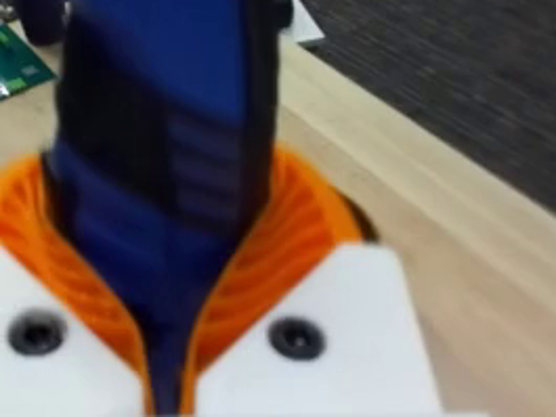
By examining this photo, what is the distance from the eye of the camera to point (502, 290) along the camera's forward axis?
0.717m

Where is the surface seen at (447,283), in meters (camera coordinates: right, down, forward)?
(0.145, 0.064, 0.718)

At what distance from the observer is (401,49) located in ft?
7.738

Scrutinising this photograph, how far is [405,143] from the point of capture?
85.6cm

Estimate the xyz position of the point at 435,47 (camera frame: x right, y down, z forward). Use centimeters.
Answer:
(46.0, -48.3, 236.1)

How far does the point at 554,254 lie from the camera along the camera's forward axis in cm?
74.1

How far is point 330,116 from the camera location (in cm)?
88.7

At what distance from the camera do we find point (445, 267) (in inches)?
28.85

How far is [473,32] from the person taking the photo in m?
2.427

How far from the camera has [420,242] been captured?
2.465 feet

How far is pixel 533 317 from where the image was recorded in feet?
2.284

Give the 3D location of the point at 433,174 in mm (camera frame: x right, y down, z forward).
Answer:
(154, -36, 818)
